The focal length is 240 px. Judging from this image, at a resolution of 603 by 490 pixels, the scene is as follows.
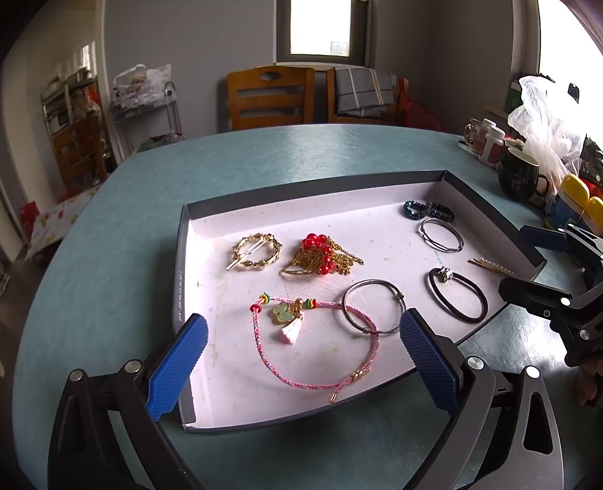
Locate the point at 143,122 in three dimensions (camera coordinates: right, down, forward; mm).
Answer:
(-838, -652, 940)

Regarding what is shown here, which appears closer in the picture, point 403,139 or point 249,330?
point 249,330

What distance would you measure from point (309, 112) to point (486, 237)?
1.060m

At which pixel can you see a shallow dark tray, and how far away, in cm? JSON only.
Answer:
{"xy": [305, 194], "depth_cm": 21.3}

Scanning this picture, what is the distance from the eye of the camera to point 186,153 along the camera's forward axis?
38.9 centimetres

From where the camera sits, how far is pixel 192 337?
9.1cm

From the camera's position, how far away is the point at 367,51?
38.50 inches

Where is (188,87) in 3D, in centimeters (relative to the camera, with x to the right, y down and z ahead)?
(-56.2, -78.7, 89.8)

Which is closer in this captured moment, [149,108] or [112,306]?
[112,306]

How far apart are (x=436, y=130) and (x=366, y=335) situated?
1.170 metres

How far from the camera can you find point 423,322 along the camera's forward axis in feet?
0.291

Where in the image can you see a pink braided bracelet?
[305, 342]

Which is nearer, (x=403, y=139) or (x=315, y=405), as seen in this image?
(x=315, y=405)

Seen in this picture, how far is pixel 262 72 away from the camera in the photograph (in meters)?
0.911

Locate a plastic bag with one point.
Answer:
(545, 121)

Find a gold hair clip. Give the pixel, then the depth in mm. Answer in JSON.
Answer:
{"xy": [257, 251], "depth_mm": 198}

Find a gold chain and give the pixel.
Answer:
(319, 256)

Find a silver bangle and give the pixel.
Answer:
[372, 307]

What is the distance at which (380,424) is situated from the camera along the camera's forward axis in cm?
10.0

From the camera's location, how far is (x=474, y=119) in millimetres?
425

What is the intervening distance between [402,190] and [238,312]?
8.27 inches

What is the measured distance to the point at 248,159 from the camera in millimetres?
350

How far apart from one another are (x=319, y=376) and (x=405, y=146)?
1.490 feet
